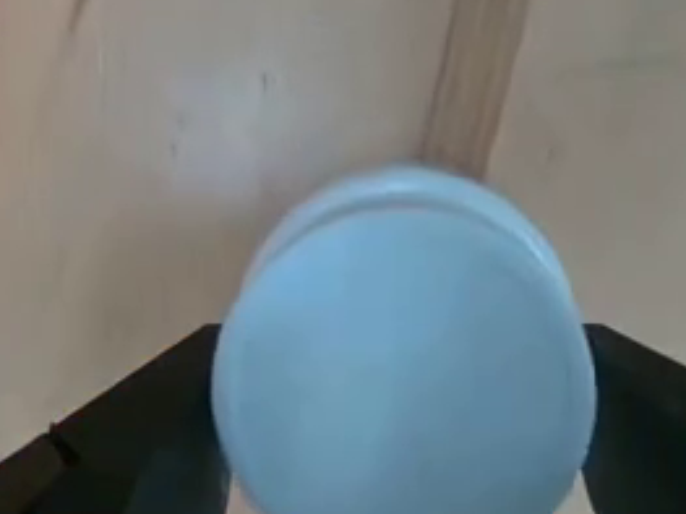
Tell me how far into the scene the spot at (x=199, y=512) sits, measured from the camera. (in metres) Looks like 0.089 metres.
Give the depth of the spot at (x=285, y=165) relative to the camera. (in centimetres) I'd say 14.9 centimetres.
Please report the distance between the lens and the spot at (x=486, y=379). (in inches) Maybe 3.6 inches.
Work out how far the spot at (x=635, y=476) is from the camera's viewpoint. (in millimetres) It's about 87 millimetres away.
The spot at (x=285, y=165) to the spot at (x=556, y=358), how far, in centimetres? About 7.3 centimetres apart.
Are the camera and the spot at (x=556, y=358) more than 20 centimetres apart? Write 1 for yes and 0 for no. 0
